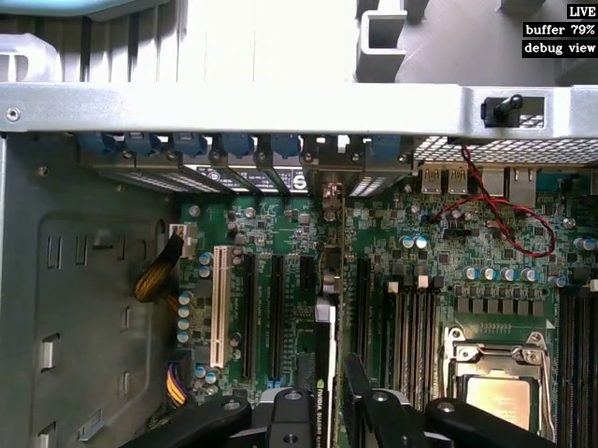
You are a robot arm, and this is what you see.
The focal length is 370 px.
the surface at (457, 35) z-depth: 11.1 inches
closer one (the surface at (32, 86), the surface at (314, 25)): the surface at (32, 86)
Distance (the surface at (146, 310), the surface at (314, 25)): 9.8 inches
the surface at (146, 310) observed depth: 9.5 inches
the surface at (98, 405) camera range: 7.5 inches
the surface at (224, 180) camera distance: 8.4 inches
